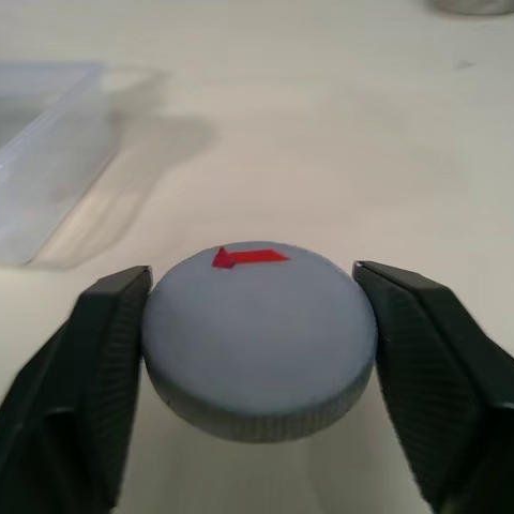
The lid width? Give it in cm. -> 4.5 centimetres
